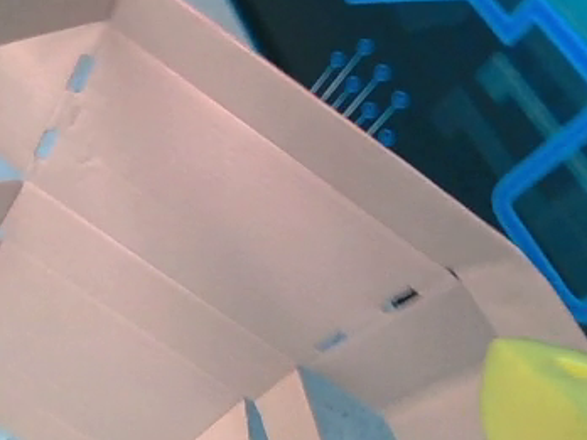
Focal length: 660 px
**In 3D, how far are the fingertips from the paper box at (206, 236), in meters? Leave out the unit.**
0.177

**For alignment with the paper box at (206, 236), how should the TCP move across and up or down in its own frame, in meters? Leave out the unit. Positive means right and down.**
-0.010, 0.087

